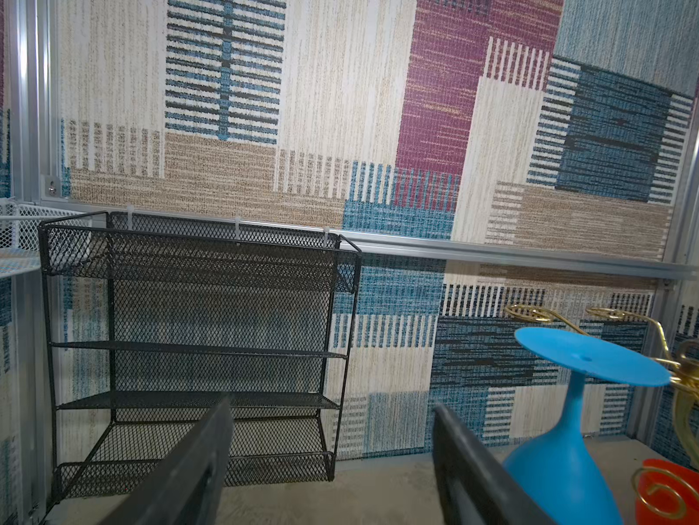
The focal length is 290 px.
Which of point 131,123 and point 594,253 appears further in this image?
point 594,253

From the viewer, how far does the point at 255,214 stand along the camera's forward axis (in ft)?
1.495

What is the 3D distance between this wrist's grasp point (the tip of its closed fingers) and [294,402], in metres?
0.410

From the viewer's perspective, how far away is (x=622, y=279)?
715 mm

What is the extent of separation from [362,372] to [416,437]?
0.185m

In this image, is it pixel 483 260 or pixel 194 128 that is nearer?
pixel 194 128

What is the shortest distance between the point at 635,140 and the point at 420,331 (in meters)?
0.598

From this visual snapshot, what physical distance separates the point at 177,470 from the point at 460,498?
0.239 feet

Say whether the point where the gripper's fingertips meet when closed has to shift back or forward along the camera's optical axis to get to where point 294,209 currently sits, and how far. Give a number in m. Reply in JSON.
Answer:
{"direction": "forward", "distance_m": 0.375}

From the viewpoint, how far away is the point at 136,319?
429 millimetres

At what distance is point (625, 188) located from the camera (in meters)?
0.666

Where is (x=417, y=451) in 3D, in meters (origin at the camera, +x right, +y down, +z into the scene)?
(0.136, 0.358, 0.613)

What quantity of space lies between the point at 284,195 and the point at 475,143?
35.4cm

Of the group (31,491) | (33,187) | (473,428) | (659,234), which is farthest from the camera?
(659,234)

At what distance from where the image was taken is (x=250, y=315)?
47.9cm

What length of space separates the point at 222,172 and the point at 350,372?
1.282ft

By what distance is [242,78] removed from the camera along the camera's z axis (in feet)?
1.357

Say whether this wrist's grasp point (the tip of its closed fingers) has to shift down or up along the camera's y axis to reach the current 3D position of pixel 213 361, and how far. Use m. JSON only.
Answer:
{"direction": "down", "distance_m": 0.094}

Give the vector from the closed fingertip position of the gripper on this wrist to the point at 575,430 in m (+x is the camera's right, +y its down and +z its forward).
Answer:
(0.151, 0.054, 0.106)

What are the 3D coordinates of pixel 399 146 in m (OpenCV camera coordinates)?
(0.082, -0.185, 0.499)

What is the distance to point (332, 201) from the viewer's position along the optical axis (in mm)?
486

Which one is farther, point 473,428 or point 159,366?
point 473,428

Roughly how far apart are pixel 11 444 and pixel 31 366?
3.80 inches

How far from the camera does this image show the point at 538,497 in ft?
0.646

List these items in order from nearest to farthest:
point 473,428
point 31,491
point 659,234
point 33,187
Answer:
point 33,187 → point 31,491 → point 473,428 → point 659,234

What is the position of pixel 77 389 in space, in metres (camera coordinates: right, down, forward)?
(-0.404, 0.176, 0.417)

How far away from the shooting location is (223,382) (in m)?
0.456
